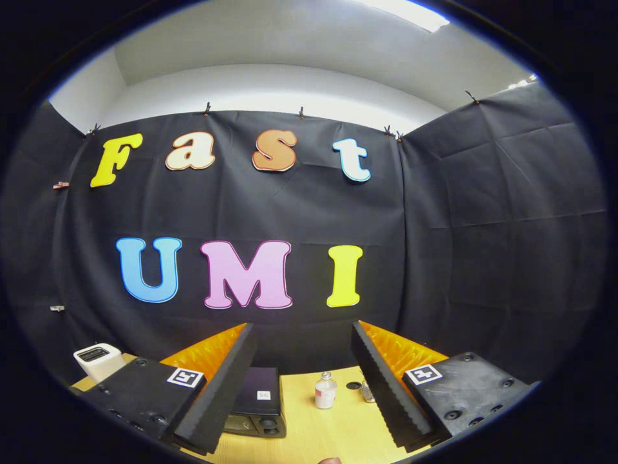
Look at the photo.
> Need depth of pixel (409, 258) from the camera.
approximately 0.961 m
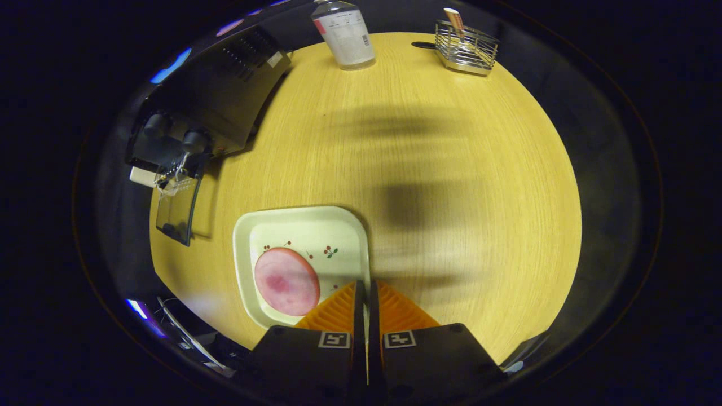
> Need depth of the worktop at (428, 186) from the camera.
approximately 0.155 m
